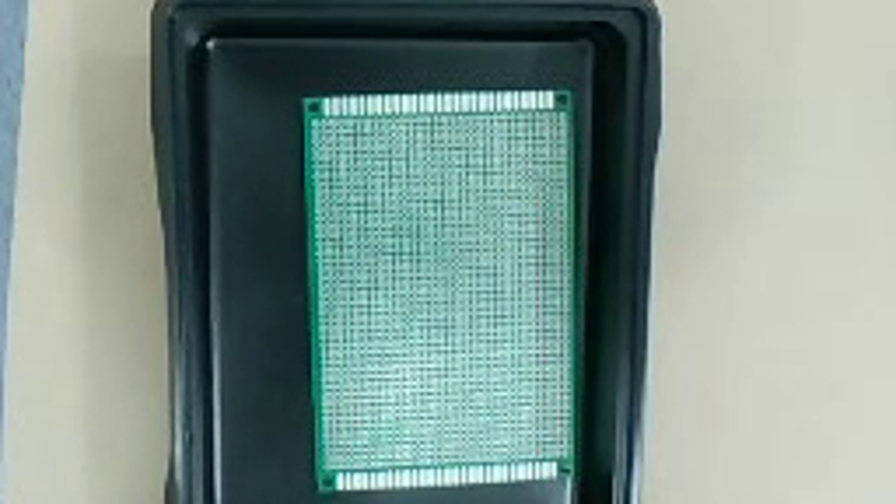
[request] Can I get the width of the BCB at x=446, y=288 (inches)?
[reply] About 3.1 inches, judging by the image.
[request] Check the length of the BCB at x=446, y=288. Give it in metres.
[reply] Somewhere around 0.119 metres.
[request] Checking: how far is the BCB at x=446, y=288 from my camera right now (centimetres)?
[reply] Around 37.1 centimetres.
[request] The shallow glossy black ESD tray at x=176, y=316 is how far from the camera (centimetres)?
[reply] Depth: 33.8 centimetres.
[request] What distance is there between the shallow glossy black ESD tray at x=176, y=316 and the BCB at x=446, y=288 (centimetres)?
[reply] The distance is about 8.3 centimetres.
